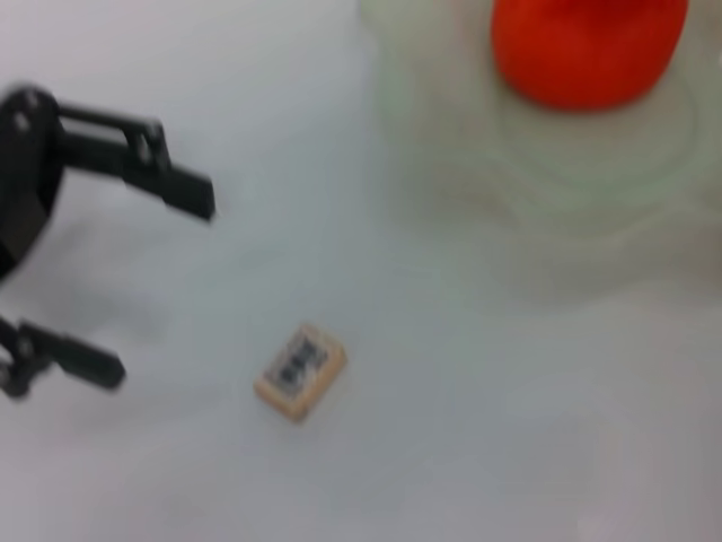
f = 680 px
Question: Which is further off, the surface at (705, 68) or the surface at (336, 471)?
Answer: The surface at (705, 68)

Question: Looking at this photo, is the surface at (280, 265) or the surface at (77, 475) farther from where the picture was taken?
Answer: The surface at (280, 265)

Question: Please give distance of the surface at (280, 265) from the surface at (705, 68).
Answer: ~8.7 inches

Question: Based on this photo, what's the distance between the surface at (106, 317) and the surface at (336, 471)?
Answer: ~4.6 inches

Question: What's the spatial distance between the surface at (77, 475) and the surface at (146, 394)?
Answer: ~1.5 inches

